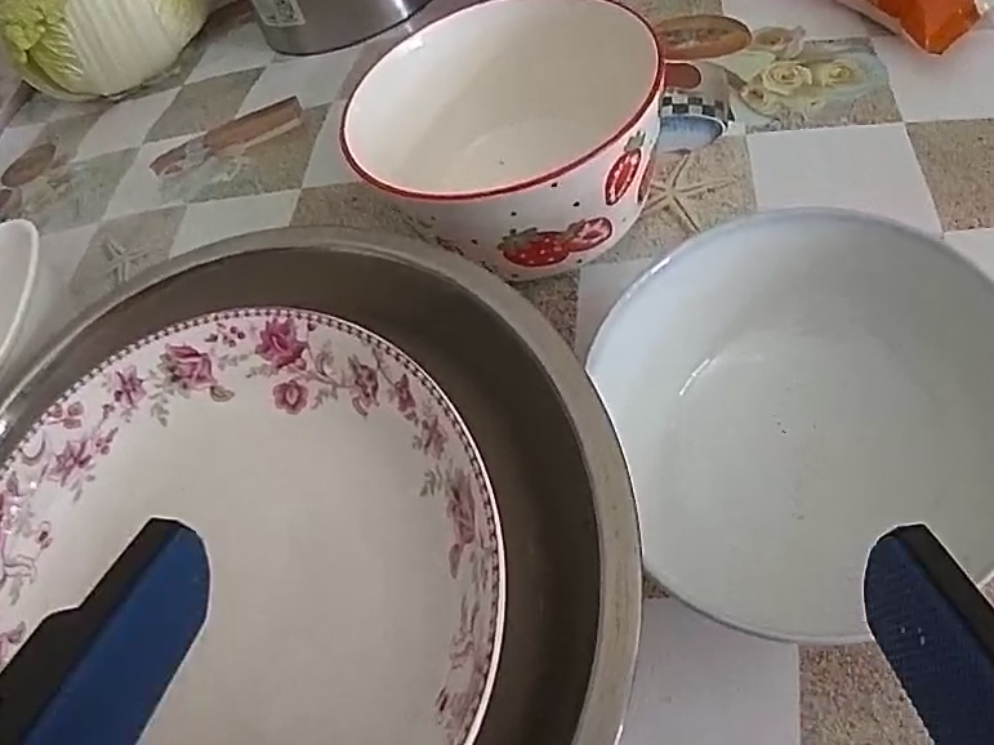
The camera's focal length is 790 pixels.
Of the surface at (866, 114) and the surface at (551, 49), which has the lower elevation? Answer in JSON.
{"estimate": "surface at (866, 114)"}
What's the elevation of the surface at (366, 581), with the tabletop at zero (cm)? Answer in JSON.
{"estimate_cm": 2.8}
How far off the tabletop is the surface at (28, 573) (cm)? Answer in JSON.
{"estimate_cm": 4.1}
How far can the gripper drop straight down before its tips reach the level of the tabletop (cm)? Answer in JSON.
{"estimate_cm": 9.1}
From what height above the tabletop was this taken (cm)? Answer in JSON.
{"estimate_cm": 21.1}
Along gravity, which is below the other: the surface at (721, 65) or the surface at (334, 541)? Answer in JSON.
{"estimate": "surface at (721, 65)"}
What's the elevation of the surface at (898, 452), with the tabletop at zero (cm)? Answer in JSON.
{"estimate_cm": 1.7}
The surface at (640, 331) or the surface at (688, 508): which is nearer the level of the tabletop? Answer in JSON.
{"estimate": "surface at (688, 508)"}
